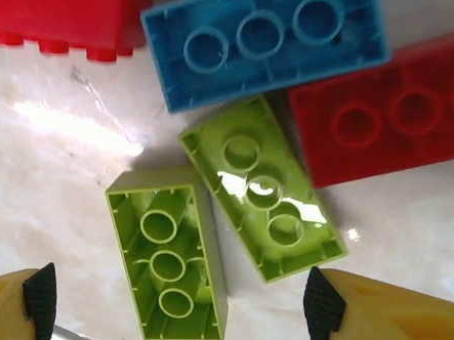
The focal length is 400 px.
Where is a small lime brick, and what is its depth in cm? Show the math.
Location: (241, 152)
Edge pixels: (220, 114), (305, 269)
Size in the image = sqrt((305 - 220)**2 + (269 - 114)**2) = 177 px
Physical size ~ 6.3 cm
Depth = focal length * physical size / size in the image = 400 * 6.3 / 177 = 14.2 cm
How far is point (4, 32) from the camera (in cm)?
12.4
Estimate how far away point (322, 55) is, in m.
0.11
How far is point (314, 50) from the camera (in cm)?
11.5
